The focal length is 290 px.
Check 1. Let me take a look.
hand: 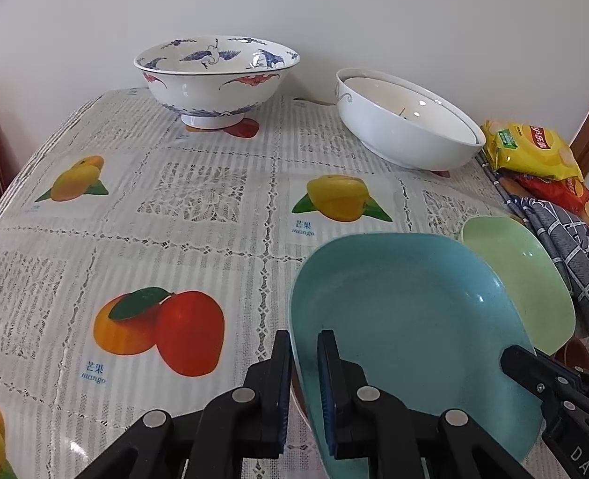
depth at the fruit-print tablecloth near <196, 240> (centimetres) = 19.2
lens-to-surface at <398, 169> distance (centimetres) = 30.4
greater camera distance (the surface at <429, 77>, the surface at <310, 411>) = surface at <429, 77>
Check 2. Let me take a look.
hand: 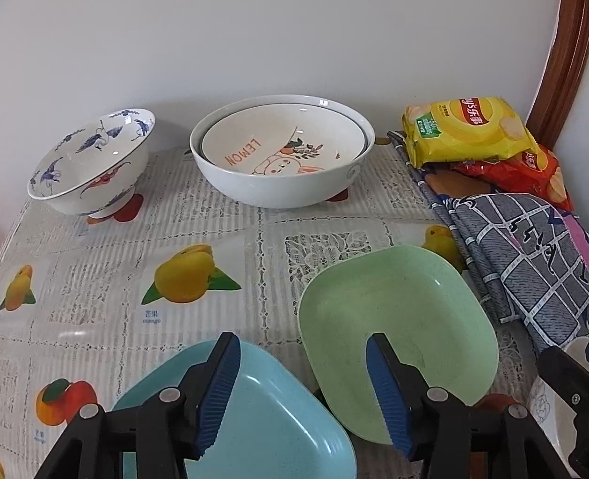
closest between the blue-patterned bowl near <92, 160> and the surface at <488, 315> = surface at <488, 315>
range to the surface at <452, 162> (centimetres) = 34.9
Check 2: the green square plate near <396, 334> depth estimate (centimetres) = 21.0
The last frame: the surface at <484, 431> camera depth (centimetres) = 5.4
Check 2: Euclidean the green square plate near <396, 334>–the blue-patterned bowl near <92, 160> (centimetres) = 43.1
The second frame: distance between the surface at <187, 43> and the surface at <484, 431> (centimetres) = 43.9
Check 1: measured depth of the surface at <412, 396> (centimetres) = 12.2
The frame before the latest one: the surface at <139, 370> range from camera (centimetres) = 13.0
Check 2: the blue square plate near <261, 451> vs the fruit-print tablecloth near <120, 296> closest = blue square plate
